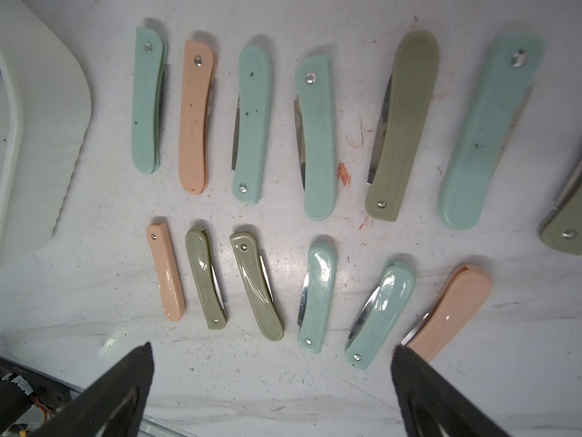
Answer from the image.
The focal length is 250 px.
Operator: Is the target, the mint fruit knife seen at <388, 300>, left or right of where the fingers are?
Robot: right
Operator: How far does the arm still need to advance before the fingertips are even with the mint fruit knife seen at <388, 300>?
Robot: 7.7 cm
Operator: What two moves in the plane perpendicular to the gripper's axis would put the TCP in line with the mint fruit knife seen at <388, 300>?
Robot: right by 8.5 cm; down by 4.3 cm
